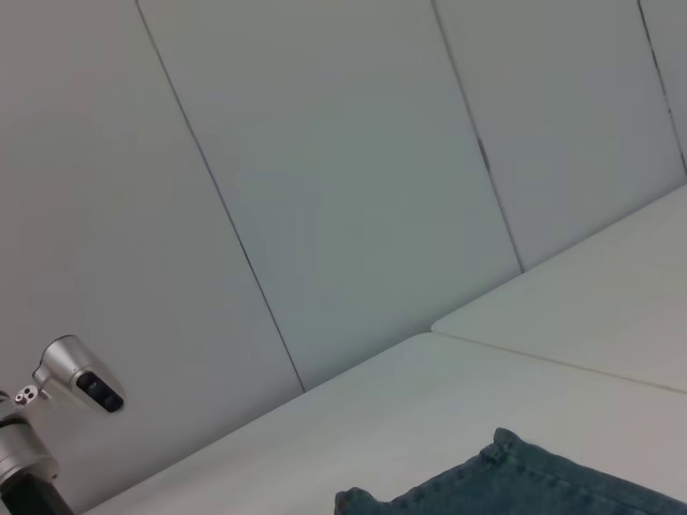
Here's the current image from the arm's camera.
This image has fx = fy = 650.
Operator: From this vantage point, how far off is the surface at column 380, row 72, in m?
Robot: 0.882 m
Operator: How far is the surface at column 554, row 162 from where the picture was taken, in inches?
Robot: 39.3 in
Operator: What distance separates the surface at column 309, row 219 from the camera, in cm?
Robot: 87.1 cm
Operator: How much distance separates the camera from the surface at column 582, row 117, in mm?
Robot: 1003 mm
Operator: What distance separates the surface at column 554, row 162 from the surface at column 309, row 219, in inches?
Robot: 15.7 in
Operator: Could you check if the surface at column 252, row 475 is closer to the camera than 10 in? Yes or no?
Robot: No
